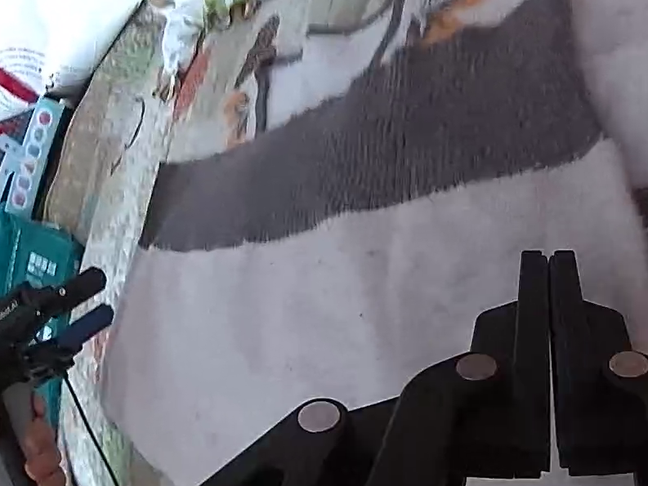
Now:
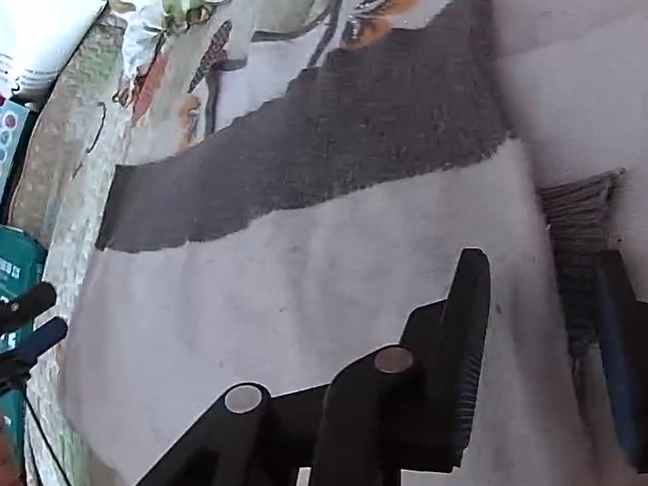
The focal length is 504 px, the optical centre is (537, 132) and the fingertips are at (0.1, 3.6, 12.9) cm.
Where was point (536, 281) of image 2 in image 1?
[637, 283]
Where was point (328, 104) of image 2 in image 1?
[399, 102]
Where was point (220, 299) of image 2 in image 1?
[283, 303]
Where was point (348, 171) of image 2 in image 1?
[427, 172]
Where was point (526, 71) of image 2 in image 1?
[614, 70]
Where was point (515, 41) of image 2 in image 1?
[594, 39]
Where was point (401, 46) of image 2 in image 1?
[477, 43]
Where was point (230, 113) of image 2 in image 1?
[283, 110]
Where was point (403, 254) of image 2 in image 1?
[493, 257]
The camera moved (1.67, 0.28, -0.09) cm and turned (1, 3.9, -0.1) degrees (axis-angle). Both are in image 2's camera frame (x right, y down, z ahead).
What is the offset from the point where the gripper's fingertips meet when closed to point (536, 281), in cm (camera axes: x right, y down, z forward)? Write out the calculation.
In image 1: (637, 283)
Lens distortion: small
With the camera's turn undone = (637, 283) rotated by (-1, -3.9, 0.1) degrees = (602, 291)
Disparity in x = 602 − 536 = 66 px
Pixels from centre = 602 − 537 = 65 px
Depth = (focal length × move right − pixels from centre × move ahead) ÷ disparity = (504 × 1.67 − 65 × (-0.09)) ÷ 66 = (841.68 − (-5.85)) ÷ 66 = 847.53 ÷ 66 = 12.8 cm
Right of the camera = (x − centre x) × depth ÷ focal length = (536 − 537) × 12.8 ÷ 504 = 0.0 cm
Down from the camera = (y − centre y) × depth ÷ focal length = (281 − 132) × 12.8 ÷ 504 = 3.8 cm
Offset = (right, down, depth) − fingertips = (0.0, 3.8, 12.8) − (0.1, 3.6, 12.9) = (-0.1, 0.2, -0.1) cm
Would the fingertips close on that exact spot? yes
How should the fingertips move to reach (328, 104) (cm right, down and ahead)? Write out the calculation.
In image 1: (399, 102)
Lens distortion: too large to triangulate
Depth by eye ≈ 19.6 cm
Right of the camera ≈ -8.6 cm
Down from the camera ≈ -1.2 cm
Offset = (right, down, depth) − fingertips = (-8.6, -1.2, 19.6) − (0.1, 3.6, 12.9) = (-8.7, -4.8, 6.7) cm
Would the fingertips close on that exact spot? no
